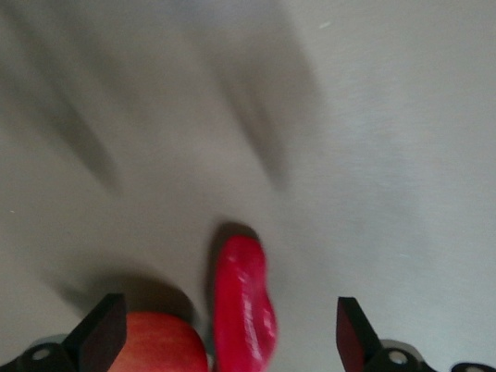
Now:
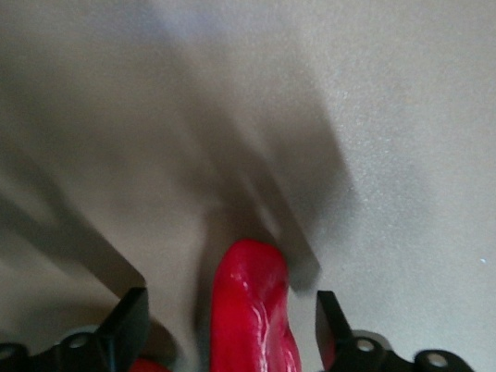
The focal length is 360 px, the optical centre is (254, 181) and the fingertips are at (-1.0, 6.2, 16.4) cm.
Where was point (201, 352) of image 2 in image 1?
[210, 313]
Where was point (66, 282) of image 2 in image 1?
[121, 256]
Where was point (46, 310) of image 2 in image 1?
[106, 275]
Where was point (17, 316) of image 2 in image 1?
[87, 279]
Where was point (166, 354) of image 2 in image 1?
[186, 314]
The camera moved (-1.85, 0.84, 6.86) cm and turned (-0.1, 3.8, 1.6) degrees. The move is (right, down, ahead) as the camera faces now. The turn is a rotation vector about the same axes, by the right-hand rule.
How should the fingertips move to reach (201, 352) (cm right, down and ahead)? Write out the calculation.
Same point in image 1: (210, 313)
Lens distortion: small
Without the rotation = (210, 313) rotated by (0.1, -3.8, -1.6) degrees = (189, 315)
Disparity in y = 315 - 352 = -37 px
Pixels from centre = 315 - 181 = 134 px
Depth = (focal length · move down - pixels from centre · move ahead) / disparity = (360 · 0.84 - 134 · 6.86) / (-37) = (302.4 - 919.24) / (-37) = -616.84 / (-37) = 16.7 cm
Right of the camera = (x - centre x) · depth / focal length = (201 - 254) · 16.7 / 360 = -2.5 cm
Down from the camera = (y - centre y) · depth / focal length = (352 - 181) · 16.7 / 360 = 7.9 cm
From the fingertips = (right, down, depth) - fingertips = (-2.5, 7.9, 16.7) - (-1.0, 6.2, 16.4) = (-1.5, 1.7, 0.3) cm
Between the fingers? maybe
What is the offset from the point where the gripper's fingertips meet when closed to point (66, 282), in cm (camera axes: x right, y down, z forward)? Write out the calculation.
Same point in image 1: (121, 256)
Lens distortion: small
Without the rotation = (121, 256) rotated by (0.1, -3.8, -1.6) degrees = (95, 261)
Disparity in x = 95 - 66 = 29 px
Pixels from centre = 95 - 254 = -159 px
Depth = (focal length · move right - pixels from centre · move ahead) / disparity = (360 · (-1.85) - (-159) · 6.86) / 29 = (-666 - (-1090.74)) / 29 = 424.74 / 29 = 14.6 cm
Right of the camera = (x - centre x) · depth / focal length = (66 - 254) · 14.6 / 360 = -7.6 cm
Down from the camera = (y - centre y) · depth / focal length = (282 - 181) · 14.6 / 360 = 4.1 cm
From the fingertips = (right, down, depth) - fingertips = (-7.6, 4.1, 14.6) - (-1.0, 6.2, 16.4) = (-6.6, -2.1, -1.8) cm
Between the fingers? no
